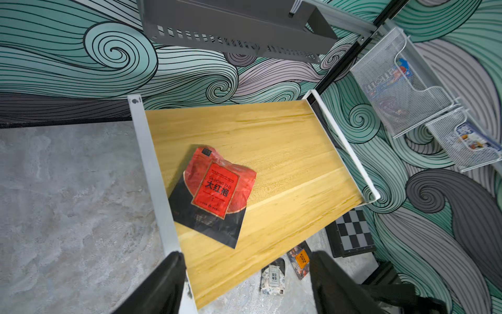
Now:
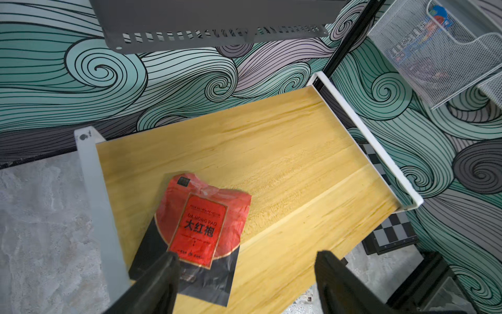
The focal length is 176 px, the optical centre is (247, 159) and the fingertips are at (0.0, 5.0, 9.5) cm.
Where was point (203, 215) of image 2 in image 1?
[221, 179]
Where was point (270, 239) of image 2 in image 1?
[268, 207]
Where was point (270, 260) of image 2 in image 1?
[268, 222]
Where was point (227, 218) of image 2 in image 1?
[239, 185]
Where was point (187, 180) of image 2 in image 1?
[209, 151]
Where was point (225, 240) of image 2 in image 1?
[236, 200]
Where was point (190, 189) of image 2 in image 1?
[211, 158]
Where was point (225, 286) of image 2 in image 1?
[234, 234]
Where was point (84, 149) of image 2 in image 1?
[136, 111]
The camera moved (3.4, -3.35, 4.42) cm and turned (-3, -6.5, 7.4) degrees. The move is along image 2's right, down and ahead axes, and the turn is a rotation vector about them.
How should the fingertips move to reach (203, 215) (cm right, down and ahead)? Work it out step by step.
Match in image 1: (221, 179)
Lens distortion: small
With the camera's turn undone = (221, 179) rotated by (3, 6.5, -7.4) degrees = (243, 171)
Parallax in y = 171 - 215 = -44 px
Pixels from centre = 171 - 159 = 12 px
Depth = (focal length · move down - pixels from centre · move ahead) / parallax = (176 · (-3.35) - 12 · 4.42) / (-44) = (-589.6 - 53.04) / (-44) = -642.64 / (-44) = 14.6 cm
Right of the camera ≈ -3.7 cm
Down from the camera ≈ 4.3 cm
From the fingertips = (right, down, depth) - fingertips = (-3.7, 4.3, 14.6) - (0.0, 5.0, 9.5) = (-3.7, -0.7, 5.1) cm
Between the fingers? no
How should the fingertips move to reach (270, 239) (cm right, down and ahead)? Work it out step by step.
Match in image 1: (268, 207)
Lens distortion: small
With the camera's turn undone = (268, 207) rotated by (3, 6.5, -7.4) degrees = (294, 194)
Parallax in y = 194 - 239 = -45 px
Pixels from centre = 194 - 159 = 35 px
Depth = (focal length · move down - pixels from centre · move ahead) / parallax = (176 · (-3.35) - 35 · 4.42) / (-45) = (-589.6 - 154.7) / (-45) = -744.3 / (-45) = 16.5 cm
Right of the camera ≈ 2.1 cm
Down from the camera ≈ 7.0 cm
From the fingertips = (right, down, depth) - fingertips = (2.1, 7.0, 16.5) - (0.0, 5.0, 9.5) = (2.1, 2.0, 7.0) cm
Between the fingers? no
